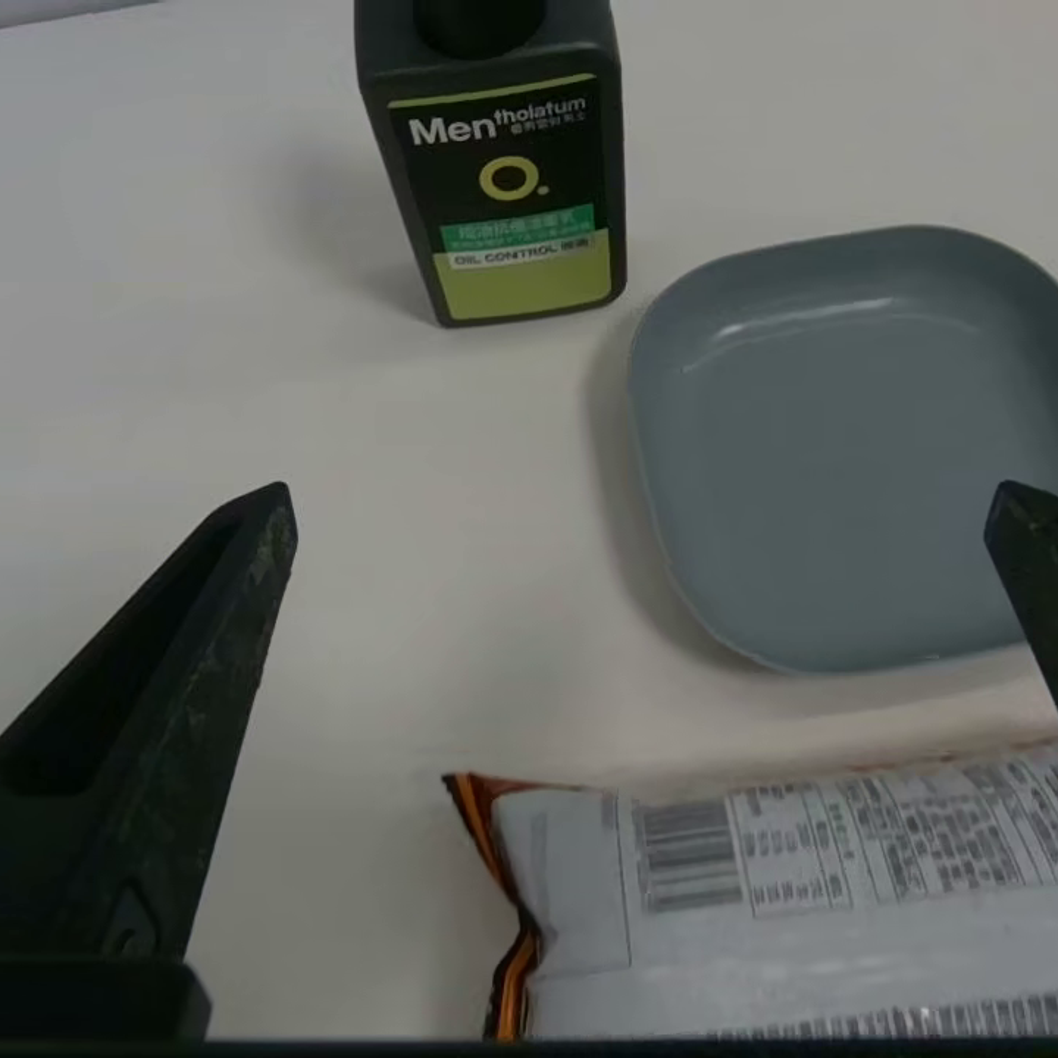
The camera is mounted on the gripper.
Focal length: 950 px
distance from the black Mentholatum face-wash bottle @ 487,71 to the bottle label @ 500,144 is roughly 2 centimeters
Edge to edge, the bottle label spans 5 centimeters.
